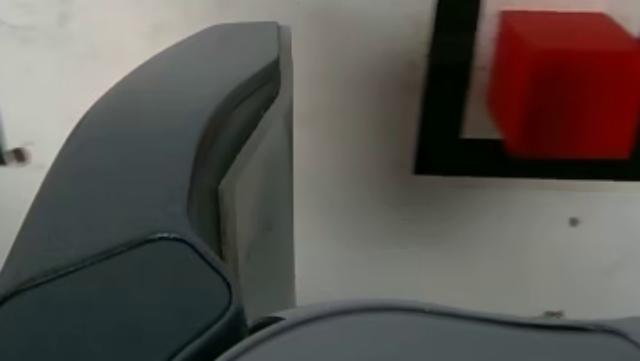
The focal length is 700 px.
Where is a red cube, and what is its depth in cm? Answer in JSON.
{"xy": [569, 77], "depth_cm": 22.4}
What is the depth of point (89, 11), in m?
0.261
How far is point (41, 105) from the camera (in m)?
0.280
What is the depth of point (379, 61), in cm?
26.5
